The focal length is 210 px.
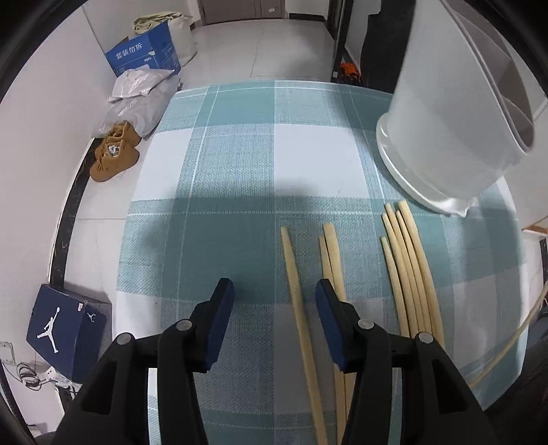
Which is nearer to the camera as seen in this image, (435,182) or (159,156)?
(435,182)

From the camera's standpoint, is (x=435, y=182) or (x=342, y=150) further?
(x=342, y=150)

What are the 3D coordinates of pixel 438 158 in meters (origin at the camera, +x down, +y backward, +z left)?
(-0.047, -0.094, -0.102)

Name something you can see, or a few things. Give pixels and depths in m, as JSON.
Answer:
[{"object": "white divided holder", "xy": [442, 144], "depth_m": 0.085}, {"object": "lone chopstick", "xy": [298, 308], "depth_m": 0.115}]

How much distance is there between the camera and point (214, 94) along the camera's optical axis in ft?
0.589

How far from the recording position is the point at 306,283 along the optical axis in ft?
0.399

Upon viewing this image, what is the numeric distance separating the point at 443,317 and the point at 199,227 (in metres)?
0.188

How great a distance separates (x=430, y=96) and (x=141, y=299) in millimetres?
216

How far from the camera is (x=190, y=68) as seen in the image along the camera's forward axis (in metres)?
0.879

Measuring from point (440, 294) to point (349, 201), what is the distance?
0.329ft

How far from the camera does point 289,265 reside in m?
0.124

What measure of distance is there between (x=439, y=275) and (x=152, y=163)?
24.7 centimetres

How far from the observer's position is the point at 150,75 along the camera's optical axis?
63.4cm

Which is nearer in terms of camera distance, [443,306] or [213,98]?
[443,306]

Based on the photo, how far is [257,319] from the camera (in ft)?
0.378

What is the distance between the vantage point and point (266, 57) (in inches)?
34.77

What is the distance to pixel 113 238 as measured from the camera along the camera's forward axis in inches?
22.42

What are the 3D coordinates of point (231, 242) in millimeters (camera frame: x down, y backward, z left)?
(5, -130, 26)
